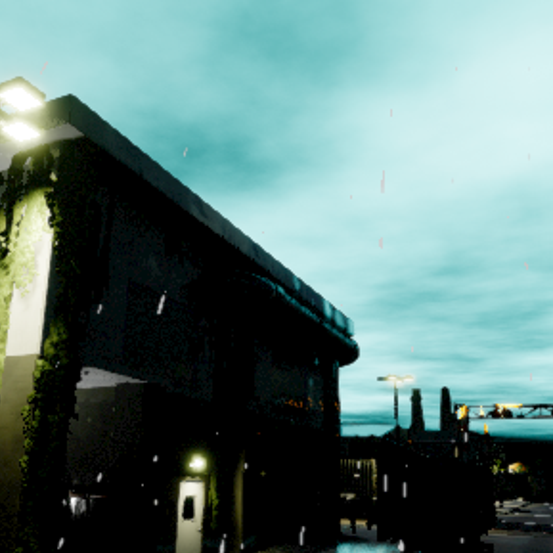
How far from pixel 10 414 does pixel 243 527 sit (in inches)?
414

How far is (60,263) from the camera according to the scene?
43.3 feet

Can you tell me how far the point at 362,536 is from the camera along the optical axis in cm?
2973

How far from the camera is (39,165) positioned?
13.7m

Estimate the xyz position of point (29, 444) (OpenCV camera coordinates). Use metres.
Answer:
(-5.00, 3.40, 11.64)

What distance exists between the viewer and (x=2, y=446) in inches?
468

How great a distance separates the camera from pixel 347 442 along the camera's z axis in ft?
253

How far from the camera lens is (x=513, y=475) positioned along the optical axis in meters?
76.7

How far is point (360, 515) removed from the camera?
1789 inches

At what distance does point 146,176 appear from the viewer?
1578cm

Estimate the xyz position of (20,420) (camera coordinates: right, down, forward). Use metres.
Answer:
(-5.31, 2.97, 11.91)

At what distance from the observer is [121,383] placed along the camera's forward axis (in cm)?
1604

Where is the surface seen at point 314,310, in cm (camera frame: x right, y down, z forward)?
(154, 165, 2779)
